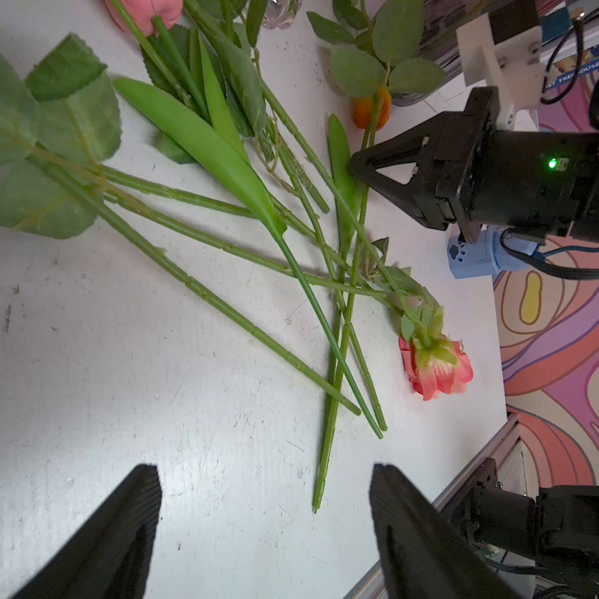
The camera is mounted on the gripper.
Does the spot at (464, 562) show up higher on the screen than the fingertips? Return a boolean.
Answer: False.
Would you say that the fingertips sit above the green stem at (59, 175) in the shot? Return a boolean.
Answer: False.
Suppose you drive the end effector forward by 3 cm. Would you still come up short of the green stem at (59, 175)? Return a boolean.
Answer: true
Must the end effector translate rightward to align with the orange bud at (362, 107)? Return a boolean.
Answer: true
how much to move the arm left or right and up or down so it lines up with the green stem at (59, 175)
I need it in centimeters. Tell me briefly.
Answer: Approximately 7.5 cm to the left and 6.9 cm up.
